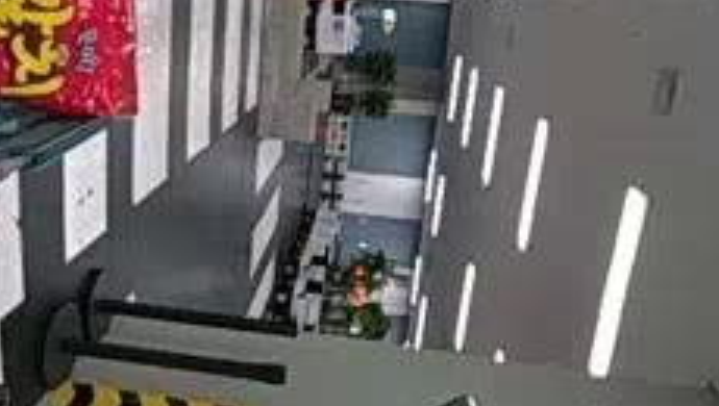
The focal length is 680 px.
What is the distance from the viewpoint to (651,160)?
13.451 feet

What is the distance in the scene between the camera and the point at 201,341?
10.335 ft

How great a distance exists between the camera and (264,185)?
7.457 meters

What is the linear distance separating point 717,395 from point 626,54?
233.9cm

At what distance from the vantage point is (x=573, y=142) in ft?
18.296

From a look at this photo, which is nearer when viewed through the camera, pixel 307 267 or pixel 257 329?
pixel 257 329

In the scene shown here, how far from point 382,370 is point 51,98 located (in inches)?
108.13

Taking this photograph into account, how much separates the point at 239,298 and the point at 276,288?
3014mm

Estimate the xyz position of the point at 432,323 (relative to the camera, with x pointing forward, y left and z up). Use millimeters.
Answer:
(11852, -1182, -2040)

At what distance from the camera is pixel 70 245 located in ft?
8.249

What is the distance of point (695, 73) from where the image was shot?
145.17 inches

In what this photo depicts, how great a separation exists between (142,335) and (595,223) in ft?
10.498

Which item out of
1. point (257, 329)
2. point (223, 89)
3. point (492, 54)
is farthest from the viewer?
point (492, 54)

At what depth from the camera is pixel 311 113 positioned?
6.843 m

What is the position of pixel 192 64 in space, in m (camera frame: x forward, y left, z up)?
(3.968, 1.012, 0.838)

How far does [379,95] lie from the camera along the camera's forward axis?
46.228 feet

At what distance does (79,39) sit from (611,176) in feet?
15.214

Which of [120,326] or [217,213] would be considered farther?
[217,213]

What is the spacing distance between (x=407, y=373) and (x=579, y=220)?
2701 millimetres

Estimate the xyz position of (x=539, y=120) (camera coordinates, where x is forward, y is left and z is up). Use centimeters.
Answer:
(673.0, -166.5, 79.1)

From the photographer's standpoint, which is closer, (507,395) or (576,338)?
(507,395)

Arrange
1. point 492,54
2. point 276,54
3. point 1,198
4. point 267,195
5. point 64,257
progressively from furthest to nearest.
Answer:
point 492,54 → point 267,195 → point 276,54 → point 64,257 → point 1,198

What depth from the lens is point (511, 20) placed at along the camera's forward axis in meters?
8.611
